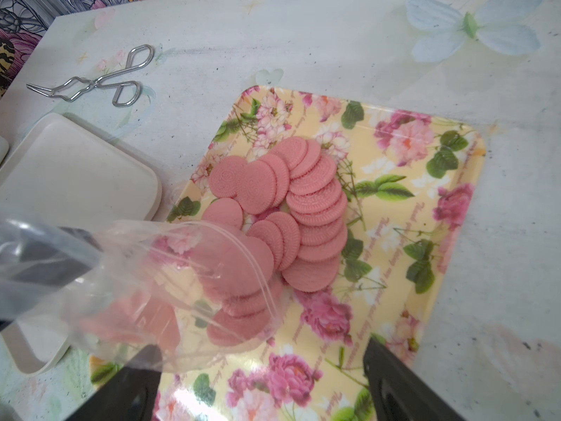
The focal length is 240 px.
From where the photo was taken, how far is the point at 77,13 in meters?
0.489

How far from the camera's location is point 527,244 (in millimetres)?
162

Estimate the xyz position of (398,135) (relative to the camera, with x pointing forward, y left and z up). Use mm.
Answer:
(207, -97, 58)

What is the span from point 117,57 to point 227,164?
323 mm

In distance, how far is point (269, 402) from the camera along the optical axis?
0.518ft

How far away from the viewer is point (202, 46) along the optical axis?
330mm

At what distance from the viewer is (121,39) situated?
398 millimetres

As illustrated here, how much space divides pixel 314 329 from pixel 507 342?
11.2 cm

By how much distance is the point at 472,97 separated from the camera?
0.682 feet

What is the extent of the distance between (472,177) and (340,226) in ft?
0.296

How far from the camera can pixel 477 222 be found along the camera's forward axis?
0.567 ft

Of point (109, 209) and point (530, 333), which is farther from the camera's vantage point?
point (109, 209)

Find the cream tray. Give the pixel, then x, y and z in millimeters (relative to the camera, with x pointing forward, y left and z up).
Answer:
(79, 174), at (296, 268, 44)

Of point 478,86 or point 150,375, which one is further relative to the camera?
point 478,86

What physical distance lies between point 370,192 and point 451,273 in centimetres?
7.4

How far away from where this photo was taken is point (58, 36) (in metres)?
0.473

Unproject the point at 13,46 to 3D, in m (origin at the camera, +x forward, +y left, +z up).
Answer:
(0.488, 0.585, 0.334)

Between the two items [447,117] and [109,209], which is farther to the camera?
[109,209]
